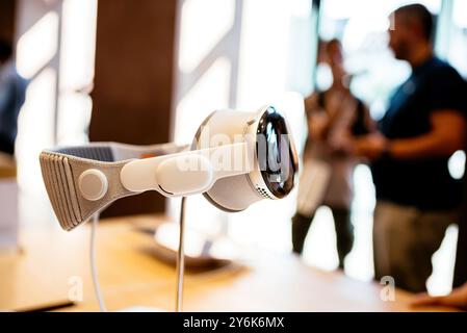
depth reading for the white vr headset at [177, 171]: 69.6 centimeters
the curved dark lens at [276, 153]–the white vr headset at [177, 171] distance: 10.6 centimeters
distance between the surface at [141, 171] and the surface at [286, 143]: 15.1 centimeters
